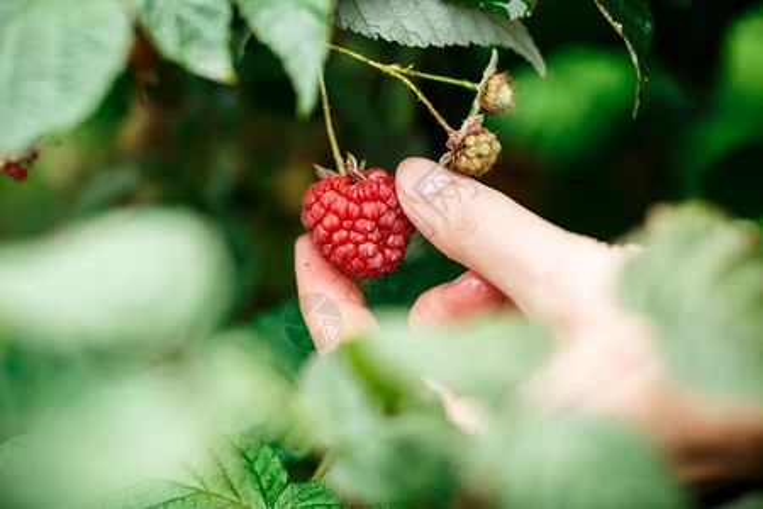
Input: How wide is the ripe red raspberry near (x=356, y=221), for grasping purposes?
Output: 0.019 metres
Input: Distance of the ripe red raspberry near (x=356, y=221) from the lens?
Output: 0.170 metres
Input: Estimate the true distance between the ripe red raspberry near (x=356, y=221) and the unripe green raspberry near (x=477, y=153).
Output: 0.027 metres
